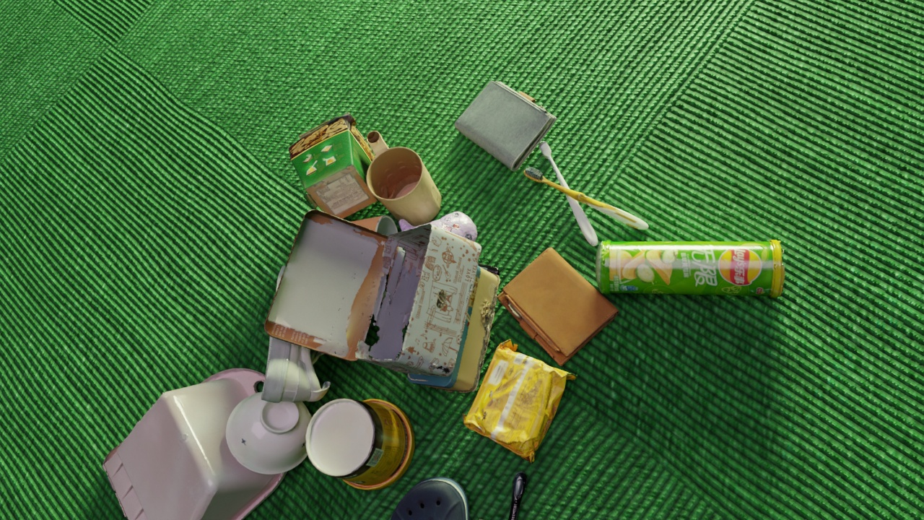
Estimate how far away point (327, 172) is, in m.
0.927
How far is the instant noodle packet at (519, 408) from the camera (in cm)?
85.1
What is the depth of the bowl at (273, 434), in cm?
88.2
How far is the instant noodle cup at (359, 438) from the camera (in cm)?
85.0
